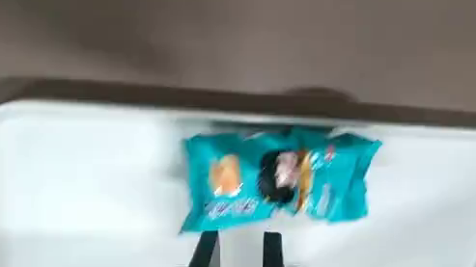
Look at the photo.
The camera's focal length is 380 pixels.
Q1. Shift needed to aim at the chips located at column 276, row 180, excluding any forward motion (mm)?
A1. Jog 15 millimetres to the right and 14 millimetres up.

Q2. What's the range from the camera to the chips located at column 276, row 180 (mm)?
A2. Depth: 208 millimetres.

